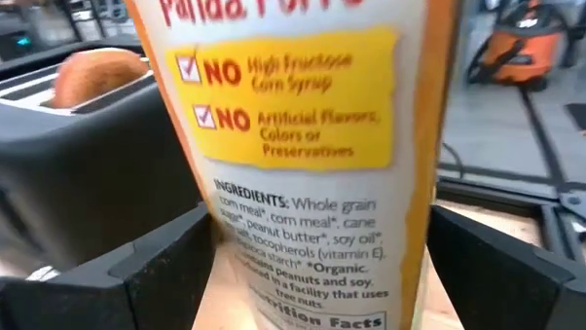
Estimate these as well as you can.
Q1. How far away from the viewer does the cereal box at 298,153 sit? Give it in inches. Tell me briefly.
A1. The cereal box at 298,153 has a depth from the camera of 2.4 inches.

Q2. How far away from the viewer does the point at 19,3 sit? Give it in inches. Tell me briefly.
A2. The point at 19,3 has a depth from the camera of 119.5 inches.

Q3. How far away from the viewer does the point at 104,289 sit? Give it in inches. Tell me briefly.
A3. The point at 104,289 has a depth from the camera of 2.1 inches.

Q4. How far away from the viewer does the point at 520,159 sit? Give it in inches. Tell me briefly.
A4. The point at 520,159 has a depth from the camera of 71.2 inches.

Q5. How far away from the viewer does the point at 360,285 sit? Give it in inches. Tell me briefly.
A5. The point at 360,285 has a depth from the camera of 3.1 inches.

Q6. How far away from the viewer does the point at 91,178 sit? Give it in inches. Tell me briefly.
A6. The point at 91,178 has a depth from the camera of 7.5 inches.

